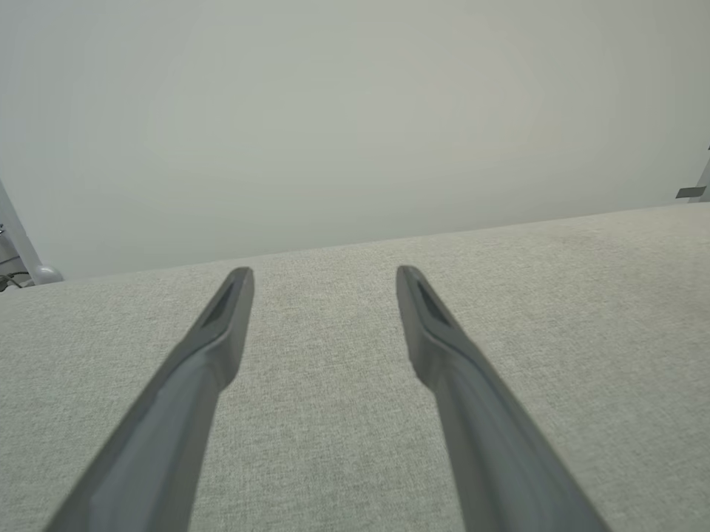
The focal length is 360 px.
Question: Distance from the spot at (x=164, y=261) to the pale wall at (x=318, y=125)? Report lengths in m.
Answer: I'd say 0.338 meters.

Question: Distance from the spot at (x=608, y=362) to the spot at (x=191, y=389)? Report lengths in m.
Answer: I'd say 0.258 meters.

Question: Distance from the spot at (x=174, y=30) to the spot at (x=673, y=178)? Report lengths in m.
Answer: I'd say 0.864 meters.

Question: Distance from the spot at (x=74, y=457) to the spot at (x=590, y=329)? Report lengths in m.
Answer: I'd say 0.325 meters.

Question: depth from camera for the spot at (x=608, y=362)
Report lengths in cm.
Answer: Roughly 24.0 centimeters.

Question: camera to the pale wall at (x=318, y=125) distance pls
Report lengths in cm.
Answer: Somewhere near 50.4 centimeters.

